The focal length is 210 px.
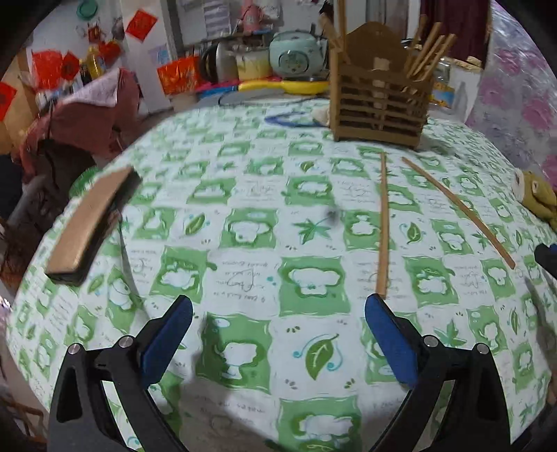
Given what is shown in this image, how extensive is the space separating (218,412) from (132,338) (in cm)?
6.0

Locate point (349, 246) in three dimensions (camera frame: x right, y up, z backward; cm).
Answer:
(5.2, -0.7, -15.4)

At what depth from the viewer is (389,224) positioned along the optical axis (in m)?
0.167

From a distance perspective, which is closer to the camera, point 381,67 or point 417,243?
point 417,243

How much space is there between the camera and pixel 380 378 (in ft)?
0.296

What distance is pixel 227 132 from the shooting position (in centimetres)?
31.3

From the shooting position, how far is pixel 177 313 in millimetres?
91

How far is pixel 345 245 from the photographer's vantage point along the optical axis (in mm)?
155

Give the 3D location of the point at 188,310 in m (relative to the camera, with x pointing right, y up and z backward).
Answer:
(-0.049, -0.040, -0.103)

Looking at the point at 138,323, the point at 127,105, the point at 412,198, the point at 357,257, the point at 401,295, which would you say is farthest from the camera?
the point at 127,105

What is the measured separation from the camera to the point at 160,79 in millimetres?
1328

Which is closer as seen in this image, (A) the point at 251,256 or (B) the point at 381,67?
(A) the point at 251,256

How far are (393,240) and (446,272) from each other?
5.4 cm

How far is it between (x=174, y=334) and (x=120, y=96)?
6.334 feet

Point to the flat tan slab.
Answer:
(87, 219)

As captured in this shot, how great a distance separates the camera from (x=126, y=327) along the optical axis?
0.099 metres

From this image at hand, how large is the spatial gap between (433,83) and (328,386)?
36.5 cm

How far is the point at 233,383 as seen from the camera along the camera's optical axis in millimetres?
93
